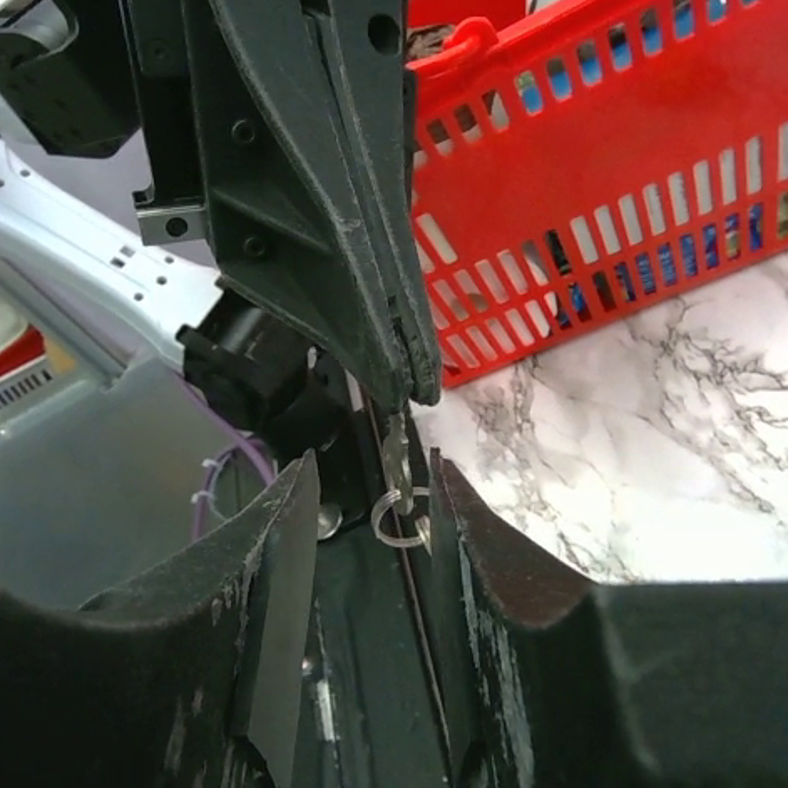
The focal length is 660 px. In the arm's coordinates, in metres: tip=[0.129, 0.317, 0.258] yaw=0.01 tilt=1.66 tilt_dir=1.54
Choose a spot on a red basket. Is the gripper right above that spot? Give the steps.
Red basket: pixel (631, 144)
Spot straight below the gripper: (606, 768)
Error right in the picture ≈ 0.108 m
Error up in the picture ≈ 0.254 m
Picture right, in the arm's axes = (cos(yaw), sin(yaw)) = (cos(0.01), sin(0.01)) = (1.000, 0.010)
Picture up, in the arm's axes = (-sin(yaw), cos(yaw)) = (-0.010, 1.000)
Move = error right × picture right + error up × picture up = 0.108 × (1.000, 0.010) + 0.254 × (-0.010, 1.000) = (0.105, 0.255) m
Target = tip + move = (0.129, 0.317) + (0.105, 0.255) = (0.234, 0.572) m
Length of the move = √(0.105² + 0.255²) = 0.276 m
Lined up (within 0.02 m)? 0.276 ≥ 0.02, so no
